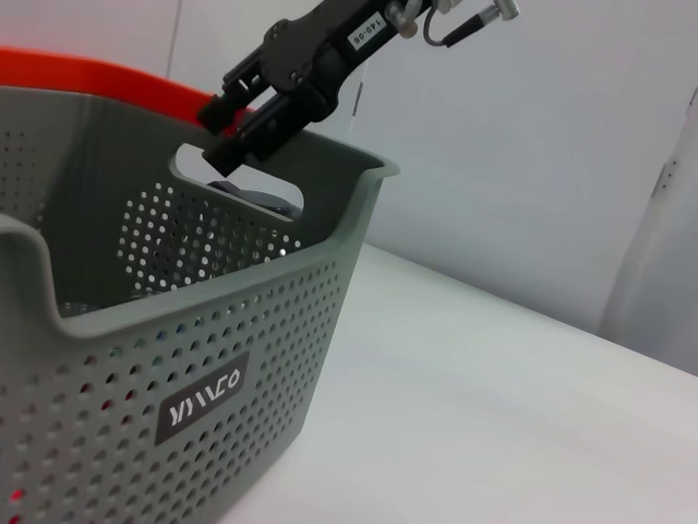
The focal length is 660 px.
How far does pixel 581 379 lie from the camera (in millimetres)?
687

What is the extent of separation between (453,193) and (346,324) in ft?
1.097

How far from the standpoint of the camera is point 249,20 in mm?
648

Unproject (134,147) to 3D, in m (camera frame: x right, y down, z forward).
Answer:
(-0.151, -0.086, 0.488)

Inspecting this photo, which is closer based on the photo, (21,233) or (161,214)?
(21,233)

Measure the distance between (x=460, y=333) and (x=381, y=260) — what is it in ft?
0.682

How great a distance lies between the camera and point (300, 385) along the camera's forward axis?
1.282 feet

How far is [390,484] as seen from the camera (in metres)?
0.430

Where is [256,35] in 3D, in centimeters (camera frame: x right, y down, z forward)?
(-8.5, -23.0, 66.7)

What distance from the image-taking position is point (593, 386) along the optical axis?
2.218 feet

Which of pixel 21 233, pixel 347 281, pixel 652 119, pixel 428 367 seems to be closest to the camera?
pixel 21 233

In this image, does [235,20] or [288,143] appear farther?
[235,20]

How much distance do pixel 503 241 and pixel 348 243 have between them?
23.05 inches

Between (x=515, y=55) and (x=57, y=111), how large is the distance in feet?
1.922

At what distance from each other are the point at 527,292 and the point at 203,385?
0.704 metres

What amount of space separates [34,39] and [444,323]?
18.82 inches

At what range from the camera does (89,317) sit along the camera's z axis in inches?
7.96

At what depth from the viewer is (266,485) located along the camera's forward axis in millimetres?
395

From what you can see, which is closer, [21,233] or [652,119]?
[21,233]

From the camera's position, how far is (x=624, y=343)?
884 millimetres

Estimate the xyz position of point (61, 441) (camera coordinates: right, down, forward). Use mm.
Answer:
(-89, 56, 213)

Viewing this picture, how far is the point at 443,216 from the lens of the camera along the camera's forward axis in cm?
92.3

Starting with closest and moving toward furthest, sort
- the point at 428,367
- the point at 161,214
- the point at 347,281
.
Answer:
the point at 347,281
the point at 161,214
the point at 428,367
